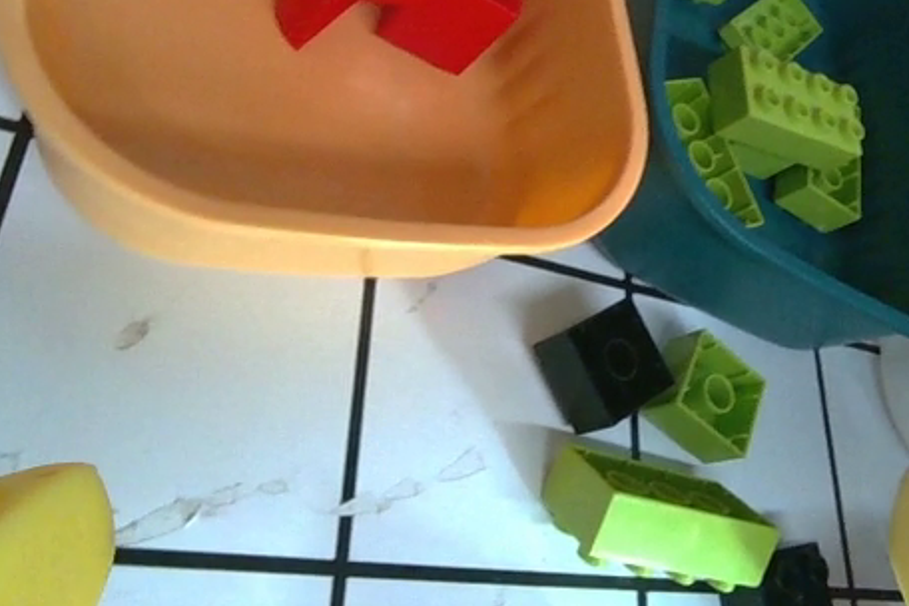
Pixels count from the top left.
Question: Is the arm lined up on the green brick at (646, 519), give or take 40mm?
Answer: no

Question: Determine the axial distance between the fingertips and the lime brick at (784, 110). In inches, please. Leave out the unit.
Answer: 8.6

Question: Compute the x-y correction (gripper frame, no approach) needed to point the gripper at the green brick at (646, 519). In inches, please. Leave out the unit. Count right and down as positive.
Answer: [1.7, 3.9]

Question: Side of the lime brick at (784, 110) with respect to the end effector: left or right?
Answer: right

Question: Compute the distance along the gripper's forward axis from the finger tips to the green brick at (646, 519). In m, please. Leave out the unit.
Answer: 0.088

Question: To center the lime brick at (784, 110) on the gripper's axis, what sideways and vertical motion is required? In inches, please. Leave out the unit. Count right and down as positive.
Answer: [4.4, 1.0]

